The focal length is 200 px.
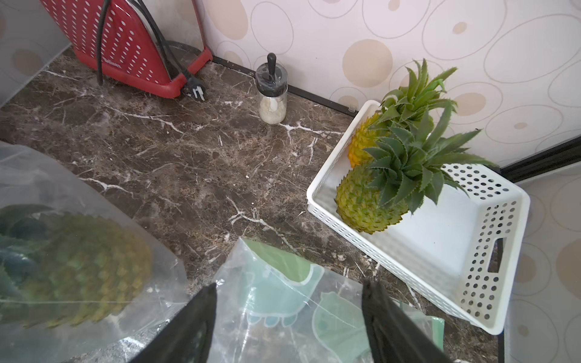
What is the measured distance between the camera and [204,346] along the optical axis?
8.3 centimetres

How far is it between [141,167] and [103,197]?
0.271 ft

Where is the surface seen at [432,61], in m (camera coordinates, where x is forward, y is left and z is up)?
(0.389, -0.274, 0.212)

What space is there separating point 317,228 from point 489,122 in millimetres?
432

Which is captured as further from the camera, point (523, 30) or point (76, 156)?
point (76, 156)

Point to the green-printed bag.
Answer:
[283, 301]

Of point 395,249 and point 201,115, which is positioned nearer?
point 395,249

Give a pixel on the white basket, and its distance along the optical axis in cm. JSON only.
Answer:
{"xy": [471, 283], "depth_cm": 36.6}

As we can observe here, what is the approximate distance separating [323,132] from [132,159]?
1.401 ft

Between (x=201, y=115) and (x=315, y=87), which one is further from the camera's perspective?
(x=315, y=87)

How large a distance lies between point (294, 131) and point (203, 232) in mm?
286

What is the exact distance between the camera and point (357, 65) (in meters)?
0.454

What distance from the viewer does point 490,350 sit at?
1.177 ft

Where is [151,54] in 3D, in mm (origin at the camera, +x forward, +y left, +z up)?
(398, 270, 229)

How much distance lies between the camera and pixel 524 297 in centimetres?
41.0

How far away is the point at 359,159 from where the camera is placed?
40.3 centimetres

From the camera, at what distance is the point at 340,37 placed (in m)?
0.418

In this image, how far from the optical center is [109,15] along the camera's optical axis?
352 millimetres

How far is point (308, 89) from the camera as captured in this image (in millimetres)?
557
